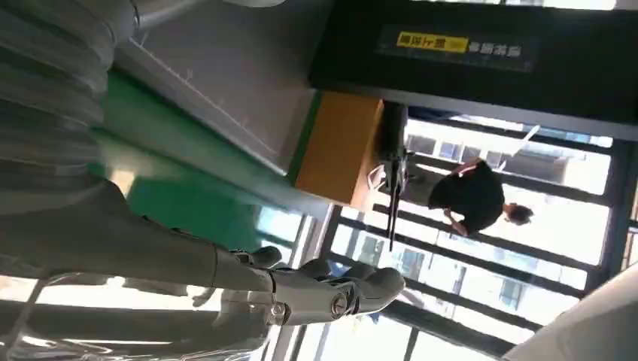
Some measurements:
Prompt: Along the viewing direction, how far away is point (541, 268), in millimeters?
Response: Around 2603 millimeters.

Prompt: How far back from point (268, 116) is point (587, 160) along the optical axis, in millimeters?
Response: Around 2281 millimeters.

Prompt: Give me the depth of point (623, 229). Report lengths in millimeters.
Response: Around 2441 millimeters.

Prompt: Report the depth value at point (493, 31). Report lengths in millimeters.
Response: Around 429 millimeters.

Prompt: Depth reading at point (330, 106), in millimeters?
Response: Around 641 millimeters.

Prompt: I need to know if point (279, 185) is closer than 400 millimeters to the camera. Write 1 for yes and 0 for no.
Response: 0

